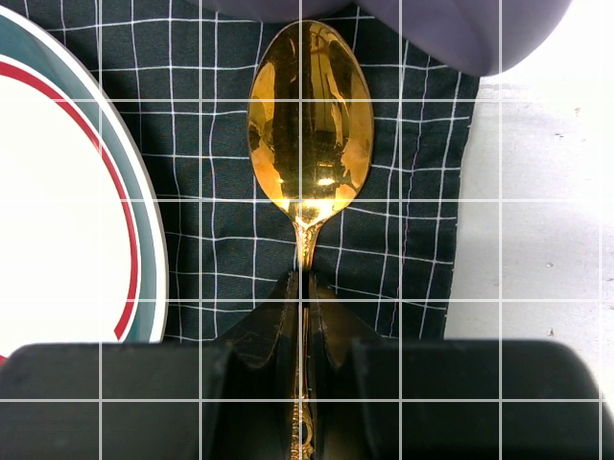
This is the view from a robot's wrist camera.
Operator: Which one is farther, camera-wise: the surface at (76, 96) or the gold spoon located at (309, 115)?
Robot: The surface at (76, 96).
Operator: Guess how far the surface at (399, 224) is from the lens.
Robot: 0.132 m.
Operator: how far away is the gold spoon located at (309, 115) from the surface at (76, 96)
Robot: 0.095 m.
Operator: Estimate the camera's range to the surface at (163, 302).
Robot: 0.147 m.
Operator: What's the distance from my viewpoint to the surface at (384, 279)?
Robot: 0.140 m.
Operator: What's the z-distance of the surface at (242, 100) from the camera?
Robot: 0.134 m.
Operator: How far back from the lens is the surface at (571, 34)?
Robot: 0.110 m.
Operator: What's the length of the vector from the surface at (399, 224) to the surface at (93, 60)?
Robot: 0.135 m.
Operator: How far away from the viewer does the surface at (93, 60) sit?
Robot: 0.148 m.
